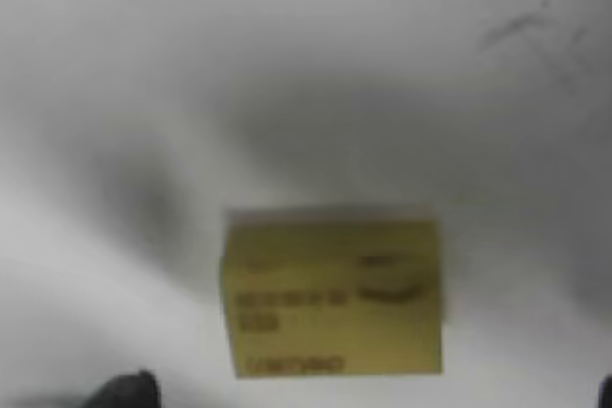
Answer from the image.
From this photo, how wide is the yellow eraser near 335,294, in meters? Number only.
0.033

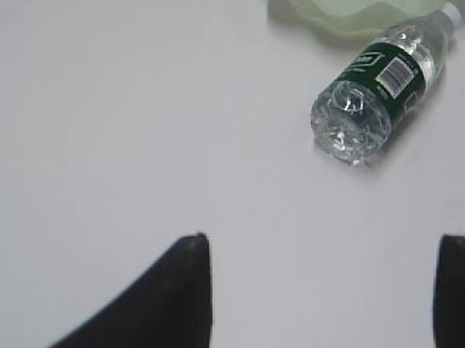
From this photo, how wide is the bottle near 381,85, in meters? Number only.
0.063

